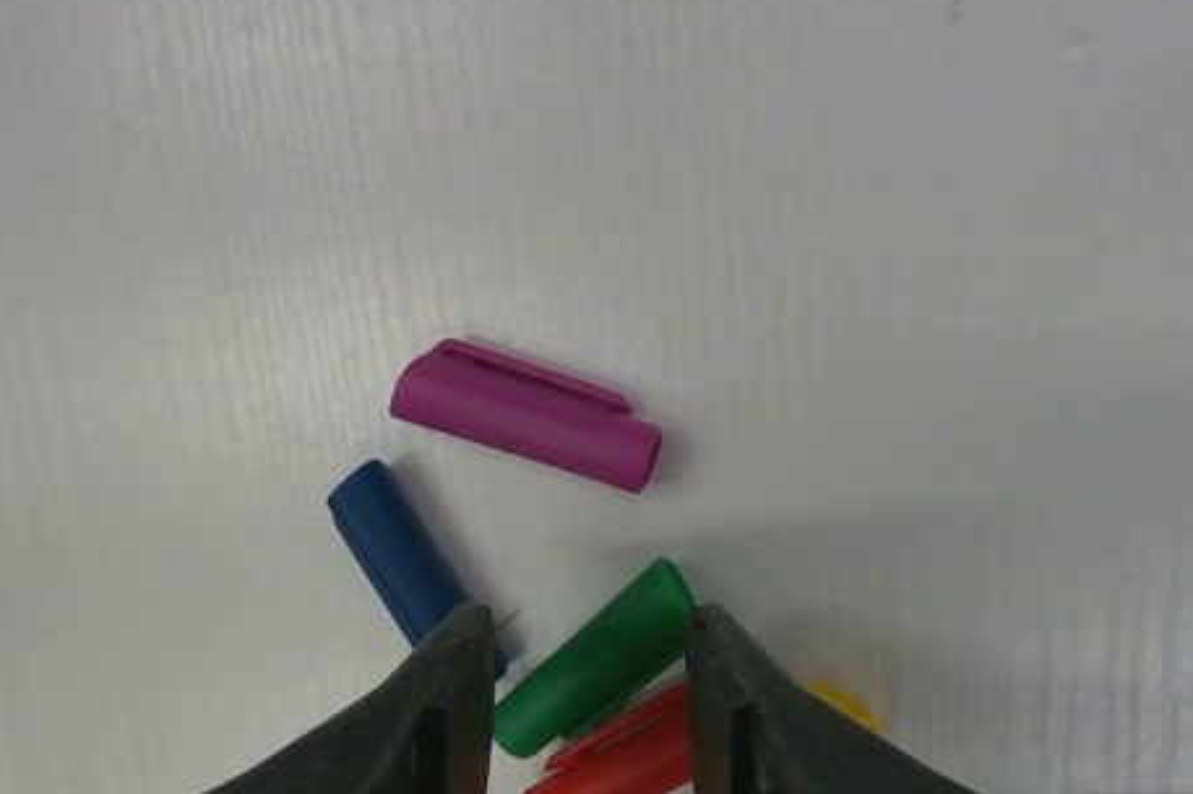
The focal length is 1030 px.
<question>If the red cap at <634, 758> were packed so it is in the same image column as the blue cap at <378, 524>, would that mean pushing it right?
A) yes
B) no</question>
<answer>B</answer>
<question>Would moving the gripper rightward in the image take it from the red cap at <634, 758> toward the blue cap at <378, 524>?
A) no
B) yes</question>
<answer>A</answer>
